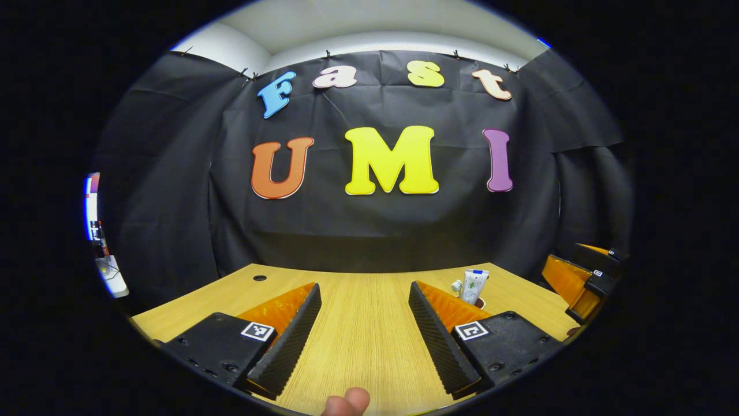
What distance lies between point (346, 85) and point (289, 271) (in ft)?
2.26

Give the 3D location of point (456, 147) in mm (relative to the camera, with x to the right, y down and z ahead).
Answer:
(258, -217, 470)

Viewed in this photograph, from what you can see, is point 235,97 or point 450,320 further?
point 235,97

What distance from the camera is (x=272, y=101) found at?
1.471ft

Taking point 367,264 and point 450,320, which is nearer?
point 450,320

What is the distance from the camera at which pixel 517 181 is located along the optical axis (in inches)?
18.11

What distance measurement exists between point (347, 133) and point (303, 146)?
127mm

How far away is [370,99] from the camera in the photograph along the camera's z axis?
1.500ft

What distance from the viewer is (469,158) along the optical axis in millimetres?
464

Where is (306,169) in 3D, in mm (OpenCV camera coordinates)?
(-170, -131, 471)

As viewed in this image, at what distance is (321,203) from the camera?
1.544ft

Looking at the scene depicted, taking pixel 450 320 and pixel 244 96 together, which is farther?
pixel 244 96

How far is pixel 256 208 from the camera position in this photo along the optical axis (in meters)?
0.48

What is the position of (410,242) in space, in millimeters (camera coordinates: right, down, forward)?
(113, 93, 483)

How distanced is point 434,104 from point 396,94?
12.7 cm

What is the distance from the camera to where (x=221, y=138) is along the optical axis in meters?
0.43

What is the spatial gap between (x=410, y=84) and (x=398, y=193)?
41.7cm

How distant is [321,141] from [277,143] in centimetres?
13.8

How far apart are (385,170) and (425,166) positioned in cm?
11.3

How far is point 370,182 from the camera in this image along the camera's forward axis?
472 mm

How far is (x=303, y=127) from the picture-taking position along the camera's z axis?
17.89 inches
